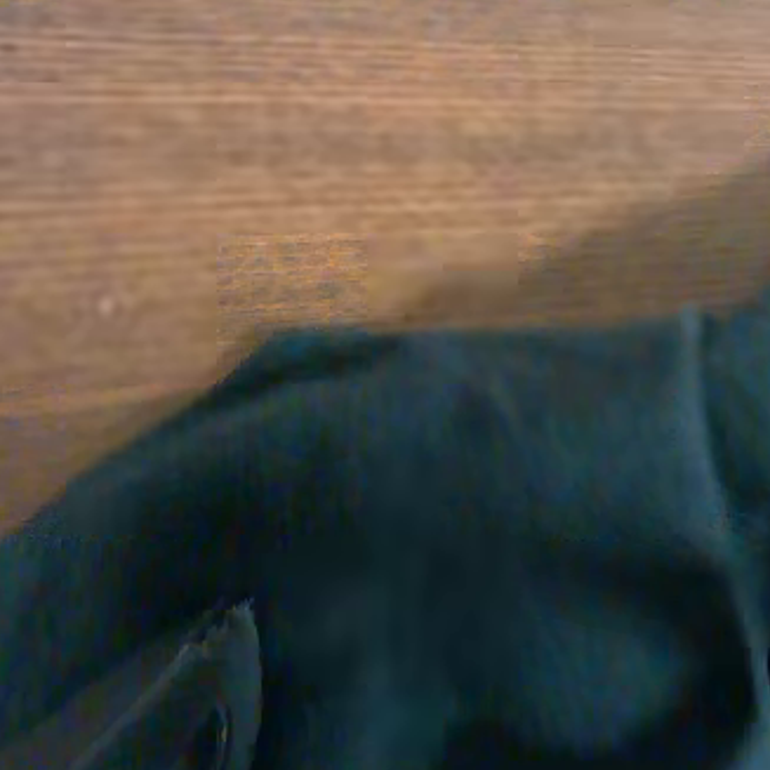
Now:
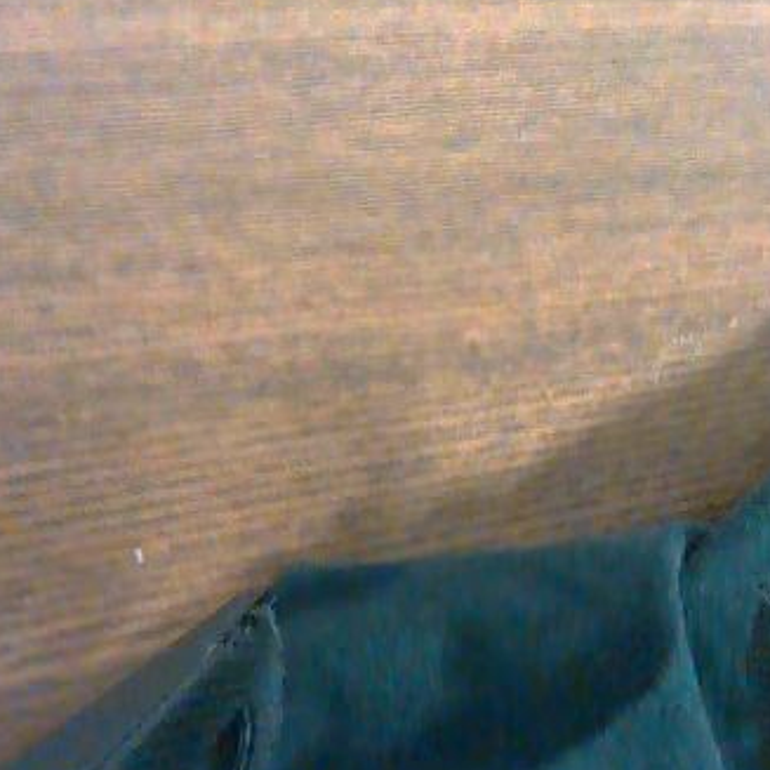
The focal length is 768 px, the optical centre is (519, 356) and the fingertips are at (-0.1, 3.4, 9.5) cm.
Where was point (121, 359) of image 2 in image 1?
[90, 107]
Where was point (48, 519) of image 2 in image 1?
[4, 261]
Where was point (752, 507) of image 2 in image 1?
out of view
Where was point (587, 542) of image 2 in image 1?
[597, 324]
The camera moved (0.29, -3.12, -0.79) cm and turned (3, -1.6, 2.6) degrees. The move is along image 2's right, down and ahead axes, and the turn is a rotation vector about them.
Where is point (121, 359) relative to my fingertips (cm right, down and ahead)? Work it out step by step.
Same point in image 1: (90, 107)
Lens distortion: small
Without the rotation = (90, 107) rotated by (-3, 1.6, -2.6) degrees = (114, 173)
Disparity in y = 173 - 359 = -186 px
Pixels from centre = 173 - 356 = -183 px
Depth = (focal length * move down - pixels from centre * move ahead) / disparity = (768 * (-3.12) - (-183) * (-0.79)) / (-186) = (-2396.16 - 144.57) / (-186) = -2540.73 / (-186) = 13.7 cm
Right of the camera = (x - centre x) * depth / focal length = (121 - 519) * 13.7 / 768 = -7.1 cm
Down from the camera = (y - centre y) * depth / focal length = (359 - 356) * 13.7 / 768 = 0.1 cm
Offset = (right, down, depth) - fingertips = (-7.1, 0.1, 13.7) - (-0.1, 3.4, 9.5) = (-7.0, -3.3, 4.2) cm
Between the fingers? no
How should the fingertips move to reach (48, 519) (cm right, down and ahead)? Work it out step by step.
Same point in image 1: (4, 261)
Lens distortion: small
Without the rotation = (4, 261) rotated by (-3, 1.6, -2.6) degrees = (34, 325)
Disparity in y = 325 - 519 = -194 px
Pixels from centre = 325 - 356 = -31 px
Depth = (focal length * move down - pixels from centre * move ahead) / disparity = (768 * (-3.12) - (-31) * (-0.79)) / (-194) = (-2396.16 - 24.49) / (-194) = -2420.65 / (-194) = 12.5 cm
Right of the camera = (x - centre x) * depth / focal length = (48 - 519) * 12.5 / 768 = -7.7 cm
Down from the camera = (y - centre y) * depth / focal length = (519 - 356) * 12.5 / 768 = 2.7 cm
Offset = (right, down, depth) - fingertips = (-7.7, 2.7, 12.5) - (-0.1, 3.4, 9.5) = (-7.6, -0.7, 3.0) cm
Between the fingers? no
